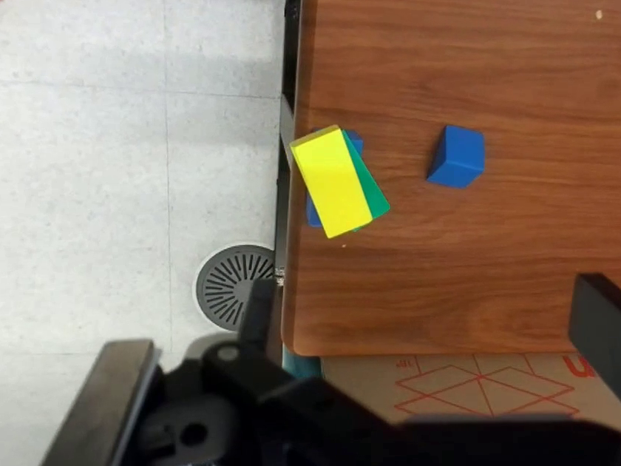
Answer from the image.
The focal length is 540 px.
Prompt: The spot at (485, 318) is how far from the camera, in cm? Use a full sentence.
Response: By my estimate, the spot at (485, 318) is 42.1 centimetres from the camera.

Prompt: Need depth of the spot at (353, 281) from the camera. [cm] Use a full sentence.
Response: The depth at the spot at (353, 281) is 39.6 centimetres.

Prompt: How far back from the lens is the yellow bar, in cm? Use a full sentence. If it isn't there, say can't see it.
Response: The estimated depth of the yellow bar from the camera is 30.7 centimetres.

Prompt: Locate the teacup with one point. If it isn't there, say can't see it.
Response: can't see it

